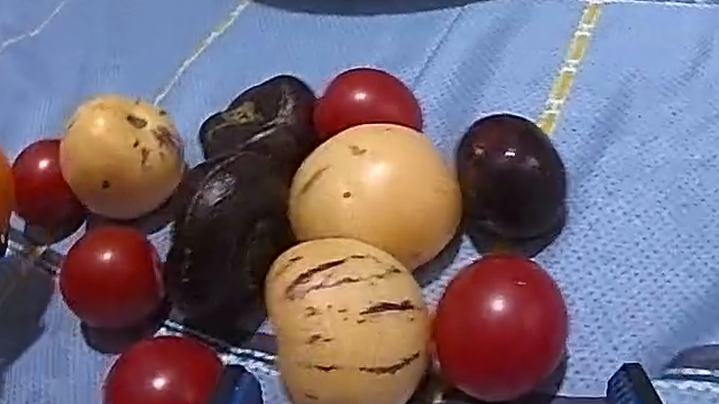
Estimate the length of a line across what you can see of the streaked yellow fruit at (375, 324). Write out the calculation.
True size: about 3.2 cm
Opposite edges: (277, 346), (430, 312)
Apparent size = sqrt((430 - 277)^2 + (346 - 312)^2) = 157 px
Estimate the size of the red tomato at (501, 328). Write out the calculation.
True size: about 3.0 cm
Opposite edges: (463, 393), (539, 266)
Apparent size = sqrt((539 - 463)^2 + (393 - 266)^2) = 148 px
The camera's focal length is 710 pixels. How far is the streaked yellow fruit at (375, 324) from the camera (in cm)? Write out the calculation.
Distance = focal length * true size / apparent size = 710 * 3.2 / 157 = 14.5 cm
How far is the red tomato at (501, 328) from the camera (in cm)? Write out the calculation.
Distance = focal length * true size / apparent size = 710 * 3.0 / 148 = 14.4 cm
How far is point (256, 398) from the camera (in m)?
0.113
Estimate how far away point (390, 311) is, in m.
0.137
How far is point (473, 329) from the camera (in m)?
0.138
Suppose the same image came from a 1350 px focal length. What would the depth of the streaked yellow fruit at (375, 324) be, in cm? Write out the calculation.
Distance = focal length * true size / apparent size = 1350 * 3.2 / 157 = 27.5 cm
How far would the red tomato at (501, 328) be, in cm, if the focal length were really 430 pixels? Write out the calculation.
Distance = focal length * true size / apparent size = 430 * 3.0 / 148 = 8.7 cm
